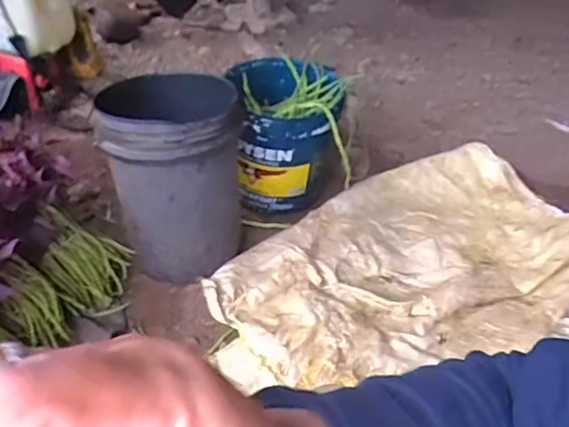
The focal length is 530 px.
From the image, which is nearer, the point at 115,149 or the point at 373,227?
the point at 115,149

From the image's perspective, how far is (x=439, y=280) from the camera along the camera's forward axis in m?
1.236

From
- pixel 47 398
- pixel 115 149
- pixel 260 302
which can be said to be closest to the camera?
pixel 47 398

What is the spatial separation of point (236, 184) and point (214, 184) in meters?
0.240

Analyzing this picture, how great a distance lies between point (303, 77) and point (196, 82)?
1.309ft

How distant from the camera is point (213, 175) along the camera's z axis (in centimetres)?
111.3

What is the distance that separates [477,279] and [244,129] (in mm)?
632

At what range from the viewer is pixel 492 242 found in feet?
4.553

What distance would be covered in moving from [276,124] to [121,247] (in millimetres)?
445

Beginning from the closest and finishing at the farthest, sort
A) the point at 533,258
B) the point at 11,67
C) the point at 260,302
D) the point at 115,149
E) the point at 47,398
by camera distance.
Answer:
the point at 47,398
the point at 115,149
the point at 260,302
the point at 533,258
the point at 11,67

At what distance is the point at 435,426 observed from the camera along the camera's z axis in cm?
24.7

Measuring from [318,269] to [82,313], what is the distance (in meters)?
0.509

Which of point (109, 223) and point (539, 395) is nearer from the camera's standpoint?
point (539, 395)

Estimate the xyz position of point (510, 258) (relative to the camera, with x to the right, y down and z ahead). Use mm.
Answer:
(570, 113, 1346)

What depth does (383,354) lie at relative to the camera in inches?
39.89

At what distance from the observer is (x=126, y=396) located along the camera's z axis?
12.6 cm

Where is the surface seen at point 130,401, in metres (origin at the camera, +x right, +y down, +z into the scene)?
(-0.036, 0.045, 0.126)

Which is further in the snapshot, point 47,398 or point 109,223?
point 109,223

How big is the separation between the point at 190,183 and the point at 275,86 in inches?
21.69

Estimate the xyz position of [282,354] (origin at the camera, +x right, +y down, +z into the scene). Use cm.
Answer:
(-0.4, 25.6, 96.9)

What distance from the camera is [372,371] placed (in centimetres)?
98.4

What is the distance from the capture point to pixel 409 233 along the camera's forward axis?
53.62 inches

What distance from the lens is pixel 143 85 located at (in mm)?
1080
